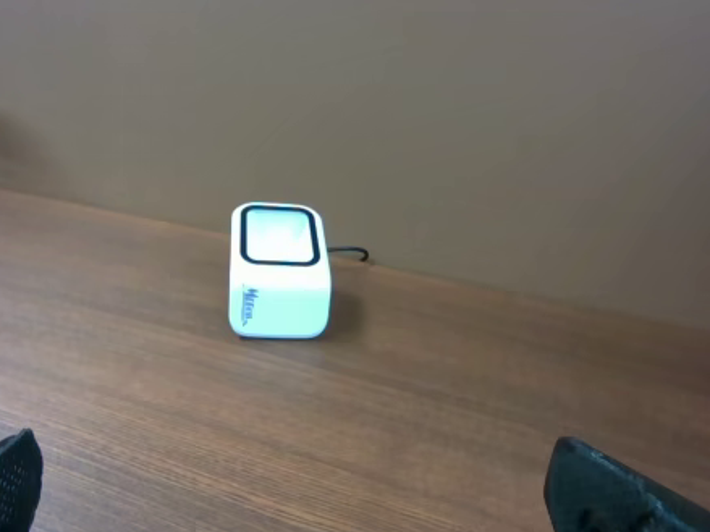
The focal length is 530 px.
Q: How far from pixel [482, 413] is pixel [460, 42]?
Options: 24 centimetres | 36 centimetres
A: 36 centimetres
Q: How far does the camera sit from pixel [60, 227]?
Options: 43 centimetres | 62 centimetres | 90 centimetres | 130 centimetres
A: 62 centimetres
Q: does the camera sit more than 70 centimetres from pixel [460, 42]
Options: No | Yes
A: No
